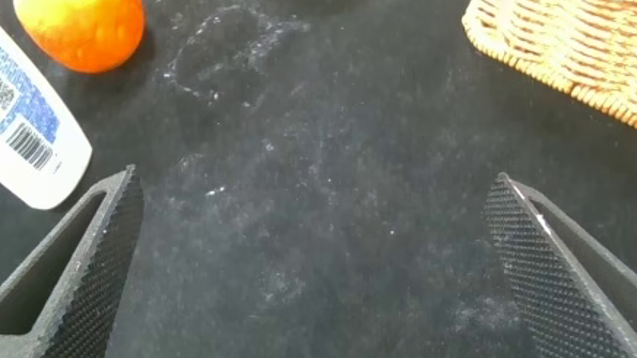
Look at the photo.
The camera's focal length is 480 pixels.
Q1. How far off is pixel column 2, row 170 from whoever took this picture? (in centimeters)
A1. It's roughly 23.7 centimeters from the lens.

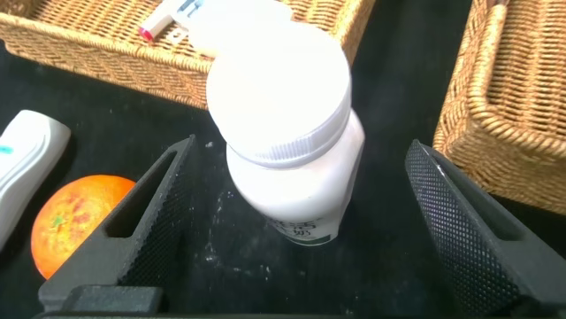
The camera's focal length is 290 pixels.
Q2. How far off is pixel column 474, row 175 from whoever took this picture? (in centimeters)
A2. It's roughly 18.8 centimeters from the lens.

